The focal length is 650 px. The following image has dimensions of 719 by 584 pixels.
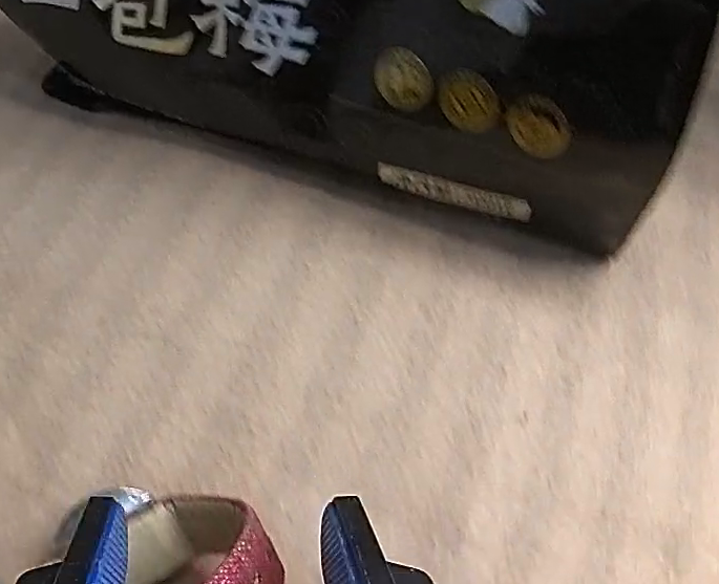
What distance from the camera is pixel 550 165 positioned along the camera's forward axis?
17.2 centimetres

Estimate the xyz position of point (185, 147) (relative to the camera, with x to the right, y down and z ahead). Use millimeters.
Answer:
(-60, -52, 219)

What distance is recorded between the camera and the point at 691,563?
147mm

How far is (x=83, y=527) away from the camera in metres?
0.099

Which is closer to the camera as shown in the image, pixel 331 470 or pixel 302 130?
pixel 331 470

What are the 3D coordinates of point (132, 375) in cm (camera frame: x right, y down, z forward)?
(-6.3, 2.3, 17.1)

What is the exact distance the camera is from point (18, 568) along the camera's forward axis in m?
0.139

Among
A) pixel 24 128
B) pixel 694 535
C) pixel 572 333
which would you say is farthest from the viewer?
pixel 24 128

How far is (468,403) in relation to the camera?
17.1 cm

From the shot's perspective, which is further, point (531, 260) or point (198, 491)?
point (531, 260)

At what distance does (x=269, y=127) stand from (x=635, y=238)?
0.127m

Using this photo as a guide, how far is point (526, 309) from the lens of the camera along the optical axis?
0.616ft

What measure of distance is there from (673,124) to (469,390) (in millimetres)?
90

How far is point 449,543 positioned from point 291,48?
0.143 metres

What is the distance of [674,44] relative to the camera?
13.6 cm

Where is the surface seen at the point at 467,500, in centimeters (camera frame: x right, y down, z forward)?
(2.9, 5.2, 15.6)

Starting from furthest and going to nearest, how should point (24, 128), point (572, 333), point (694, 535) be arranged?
point (24, 128) → point (572, 333) → point (694, 535)

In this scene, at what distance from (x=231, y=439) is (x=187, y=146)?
11.1cm

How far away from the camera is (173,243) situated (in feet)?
0.644

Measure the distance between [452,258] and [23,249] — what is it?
0.140 meters

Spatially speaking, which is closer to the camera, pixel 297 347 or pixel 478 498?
pixel 478 498

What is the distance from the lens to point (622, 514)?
0.155m

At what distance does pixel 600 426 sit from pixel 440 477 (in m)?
0.049
